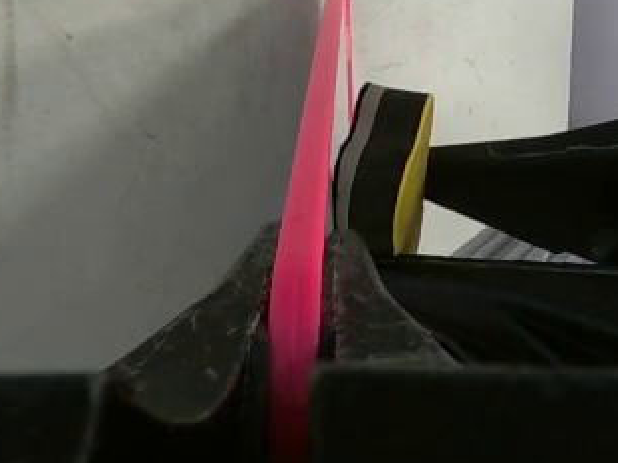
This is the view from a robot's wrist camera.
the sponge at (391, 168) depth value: 180 millimetres
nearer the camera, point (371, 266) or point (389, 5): point (371, 266)
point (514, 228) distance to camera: 228 millimetres
